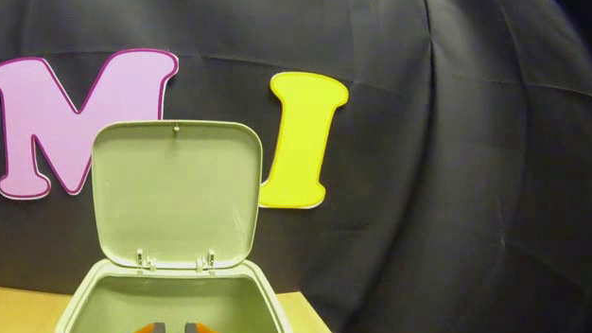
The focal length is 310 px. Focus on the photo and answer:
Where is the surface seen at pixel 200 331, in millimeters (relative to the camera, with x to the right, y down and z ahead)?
(-38, 88, 118)

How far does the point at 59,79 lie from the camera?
0.374 metres

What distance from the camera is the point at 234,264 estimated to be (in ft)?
1.148

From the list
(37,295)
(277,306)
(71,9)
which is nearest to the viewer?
(277,306)

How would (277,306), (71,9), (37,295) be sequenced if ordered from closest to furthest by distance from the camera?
(277,306) → (71,9) → (37,295)

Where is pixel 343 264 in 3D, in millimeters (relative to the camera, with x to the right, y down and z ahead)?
(137, 269, 735)

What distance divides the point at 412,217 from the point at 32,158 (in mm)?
846

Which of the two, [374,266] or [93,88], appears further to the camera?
[374,266]

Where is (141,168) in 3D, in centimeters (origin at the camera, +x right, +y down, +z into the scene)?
(-16.3, 0.1, 29.3)

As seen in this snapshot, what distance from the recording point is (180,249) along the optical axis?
1.076 ft

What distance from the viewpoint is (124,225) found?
297mm

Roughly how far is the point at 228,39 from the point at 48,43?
31.6cm

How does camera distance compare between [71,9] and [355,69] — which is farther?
[355,69]

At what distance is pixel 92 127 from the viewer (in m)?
0.418

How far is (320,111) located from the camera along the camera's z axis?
0.572 m

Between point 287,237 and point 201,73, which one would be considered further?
point 287,237

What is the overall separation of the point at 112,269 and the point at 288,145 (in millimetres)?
389

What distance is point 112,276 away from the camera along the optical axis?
0.284 meters

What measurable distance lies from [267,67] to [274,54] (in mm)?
34

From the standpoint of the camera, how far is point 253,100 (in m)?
0.524

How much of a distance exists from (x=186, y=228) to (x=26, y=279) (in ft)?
1.828

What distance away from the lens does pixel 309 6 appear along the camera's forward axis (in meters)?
0.531

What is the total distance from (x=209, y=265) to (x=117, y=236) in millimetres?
120
